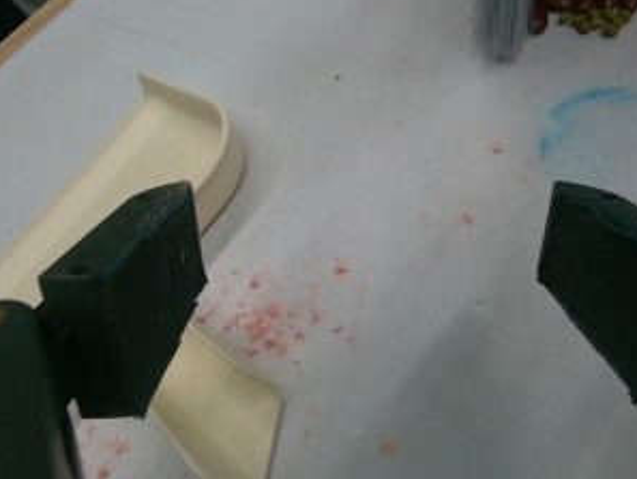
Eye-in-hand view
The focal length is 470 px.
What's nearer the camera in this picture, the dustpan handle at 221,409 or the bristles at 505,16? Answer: The dustpan handle
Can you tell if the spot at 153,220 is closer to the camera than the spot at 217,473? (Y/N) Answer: Y
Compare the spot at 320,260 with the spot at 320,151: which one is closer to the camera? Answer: The spot at 320,260
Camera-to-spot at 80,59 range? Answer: Approx. 315 mm
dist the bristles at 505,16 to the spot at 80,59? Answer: Approx. 270 mm
